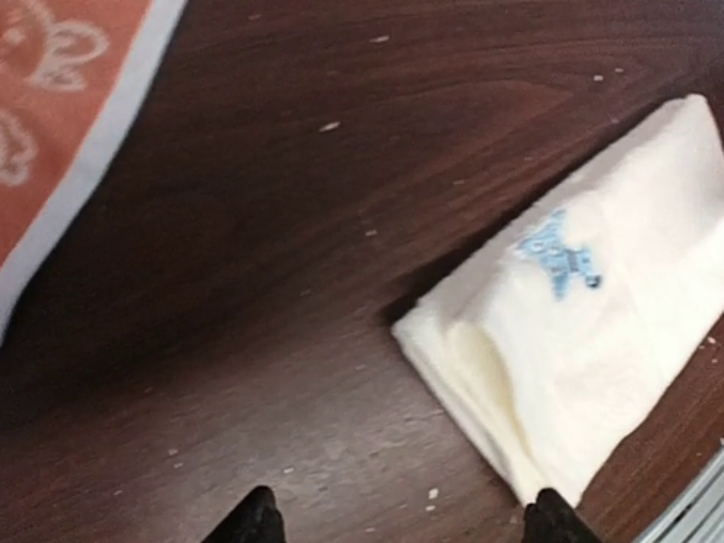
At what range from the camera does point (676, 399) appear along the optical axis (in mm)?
258

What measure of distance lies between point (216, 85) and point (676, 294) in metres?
0.256

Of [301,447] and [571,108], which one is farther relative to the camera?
[571,108]

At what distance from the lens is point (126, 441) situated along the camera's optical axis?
16.1cm

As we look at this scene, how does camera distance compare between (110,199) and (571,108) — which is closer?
(110,199)

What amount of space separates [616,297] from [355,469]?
148 millimetres

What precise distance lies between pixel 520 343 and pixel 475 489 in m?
0.074

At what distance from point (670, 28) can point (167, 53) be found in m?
0.318

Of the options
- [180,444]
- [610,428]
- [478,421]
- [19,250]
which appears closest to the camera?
[19,250]

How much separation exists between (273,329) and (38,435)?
10.1cm

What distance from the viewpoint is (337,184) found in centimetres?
18.9

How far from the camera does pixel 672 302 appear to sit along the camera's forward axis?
0.236 m

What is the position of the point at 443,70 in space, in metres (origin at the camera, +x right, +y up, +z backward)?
(0.035, 0.090, -0.205)

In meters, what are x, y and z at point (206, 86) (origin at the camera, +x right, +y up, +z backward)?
(-0.060, 0.070, -0.173)

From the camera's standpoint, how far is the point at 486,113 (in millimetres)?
212

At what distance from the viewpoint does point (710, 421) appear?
0.272 m

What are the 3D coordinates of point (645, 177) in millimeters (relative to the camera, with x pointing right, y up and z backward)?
(148, 49, -224)

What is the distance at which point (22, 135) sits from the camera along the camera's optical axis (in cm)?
14.4

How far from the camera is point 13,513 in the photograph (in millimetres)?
144

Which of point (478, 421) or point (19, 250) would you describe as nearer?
point (19, 250)

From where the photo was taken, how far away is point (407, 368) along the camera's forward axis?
0.650 feet

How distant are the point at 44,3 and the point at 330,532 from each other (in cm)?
24.1

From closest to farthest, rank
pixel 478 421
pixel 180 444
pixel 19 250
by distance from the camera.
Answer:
pixel 19 250 < pixel 180 444 < pixel 478 421
